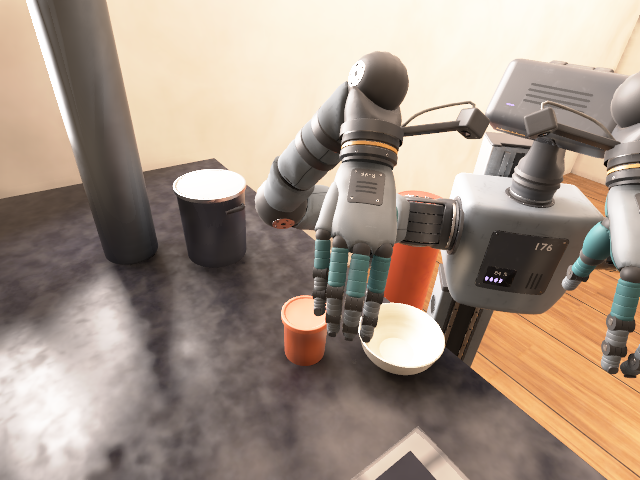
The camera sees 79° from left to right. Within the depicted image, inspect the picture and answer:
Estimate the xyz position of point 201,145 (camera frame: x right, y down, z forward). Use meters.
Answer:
(-0.450, -0.359, 1.478)

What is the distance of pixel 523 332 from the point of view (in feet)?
6.626

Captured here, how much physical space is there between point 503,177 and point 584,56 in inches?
118.50

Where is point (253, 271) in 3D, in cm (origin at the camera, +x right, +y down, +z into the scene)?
(-15.1, 7.2, 88.6)

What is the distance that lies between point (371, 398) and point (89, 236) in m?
0.783

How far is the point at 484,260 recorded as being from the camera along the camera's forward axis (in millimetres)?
693

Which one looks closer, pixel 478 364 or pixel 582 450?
pixel 582 450

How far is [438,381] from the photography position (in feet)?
2.179

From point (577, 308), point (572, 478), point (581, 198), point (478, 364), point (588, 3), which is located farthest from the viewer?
point (588, 3)

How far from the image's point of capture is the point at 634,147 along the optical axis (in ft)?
1.179

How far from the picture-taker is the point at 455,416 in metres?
0.611

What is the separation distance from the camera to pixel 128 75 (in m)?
1.225

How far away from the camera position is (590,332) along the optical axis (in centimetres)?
204.6

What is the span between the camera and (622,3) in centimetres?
288.9

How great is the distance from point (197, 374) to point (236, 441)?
140 mm

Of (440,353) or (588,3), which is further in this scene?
(588,3)

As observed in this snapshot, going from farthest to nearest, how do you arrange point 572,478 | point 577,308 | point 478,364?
point 577,308, point 478,364, point 572,478

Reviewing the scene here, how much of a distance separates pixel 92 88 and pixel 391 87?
1.831 feet

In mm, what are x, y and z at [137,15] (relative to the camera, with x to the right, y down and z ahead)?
(-547, -673, 1165)

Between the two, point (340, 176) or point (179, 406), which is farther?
point (179, 406)

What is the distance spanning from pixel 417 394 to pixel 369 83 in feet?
1.628

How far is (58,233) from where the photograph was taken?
3.178 feet

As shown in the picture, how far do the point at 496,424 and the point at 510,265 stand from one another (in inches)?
10.33
